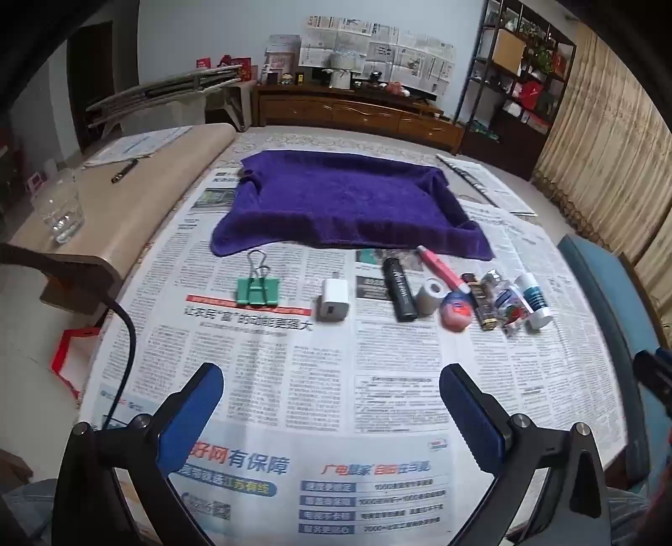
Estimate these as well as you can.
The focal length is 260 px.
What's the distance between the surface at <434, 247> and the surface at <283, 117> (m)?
2.059 meters
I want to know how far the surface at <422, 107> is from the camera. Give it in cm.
165.2 centimeters
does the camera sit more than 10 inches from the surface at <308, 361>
No
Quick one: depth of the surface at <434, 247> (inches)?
12.8 inches
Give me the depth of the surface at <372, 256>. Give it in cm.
30.9 centimeters
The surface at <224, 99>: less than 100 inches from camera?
Yes
